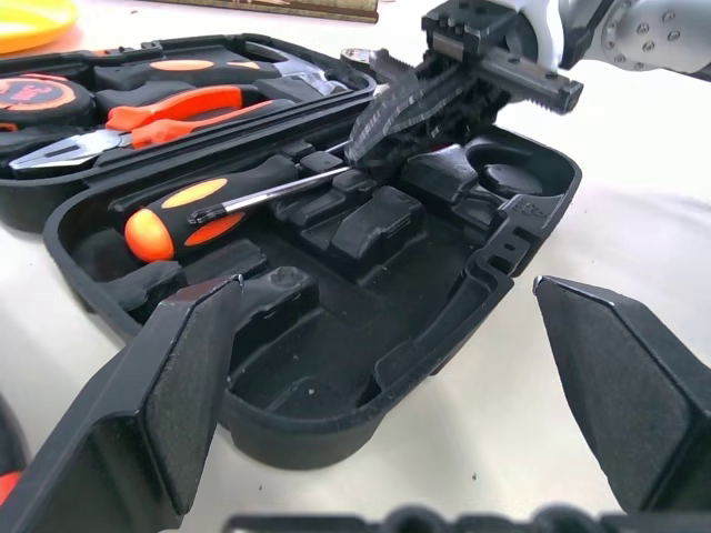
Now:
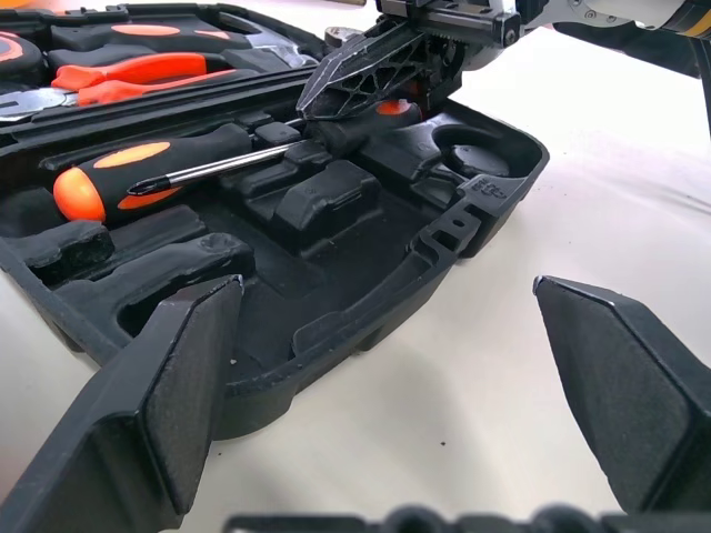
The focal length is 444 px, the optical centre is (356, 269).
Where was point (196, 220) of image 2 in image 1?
[257, 253]
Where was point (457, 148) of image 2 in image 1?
[489, 167]
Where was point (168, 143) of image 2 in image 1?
[225, 180]
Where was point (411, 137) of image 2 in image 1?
[448, 159]
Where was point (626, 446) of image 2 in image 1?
on the gripper
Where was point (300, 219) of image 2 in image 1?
[357, 248]
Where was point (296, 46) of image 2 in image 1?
[322, 71]
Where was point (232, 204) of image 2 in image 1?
[286, 234]
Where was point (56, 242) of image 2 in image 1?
[140, 285]
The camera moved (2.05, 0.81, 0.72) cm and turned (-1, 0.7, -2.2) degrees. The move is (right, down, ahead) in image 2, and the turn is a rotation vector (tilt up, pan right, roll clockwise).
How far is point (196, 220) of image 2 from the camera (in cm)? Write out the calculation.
In image 1: (257, 253)
Lens distortion: small
With the camera's turn undone = (257, 253) rotated by (1, -0.7, 2.2) degrees = (252, 241)
Parallax in x = 252 − 196 = 56 px
Pixels from centre = 252 − 356 = -104 px
Depth = (focal length × move right − pixels from centre × move ahead) / parallax = (444 × 2.05 − (-104) × 0.72) / 56 = (910.2 − (-74.88)) / 56 = 985.08 / 56 = 17.6 cm
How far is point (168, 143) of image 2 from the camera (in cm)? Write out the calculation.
In image 1: (225, 180)
Lens distortion: small
With the camera's turn undone = (225, 180) rotated by (1, -0.7, 2.2) degrees = (222, 166)
Parallax in x = 222 − 168 = 54 px
Pixels from centre = 222 − 356 = -134 px
Depth = (focal length × move right − pixels from centre × move ahead) / parallax = (444 × 2.05 − (-134) × 0.72) / 54 = (910.2 − (-96.48)) / 54 = 1006.68 / 54 = 18.6 cm
